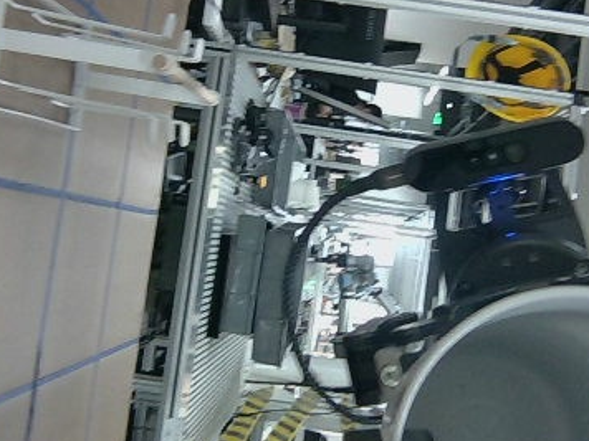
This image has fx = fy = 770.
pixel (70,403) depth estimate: 4 feet
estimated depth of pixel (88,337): 4 feet
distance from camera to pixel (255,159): 7 feet
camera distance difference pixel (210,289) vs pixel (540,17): 2 feet
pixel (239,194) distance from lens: 7 feet
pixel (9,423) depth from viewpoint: 3 feet
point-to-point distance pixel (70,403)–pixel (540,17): 3 feet
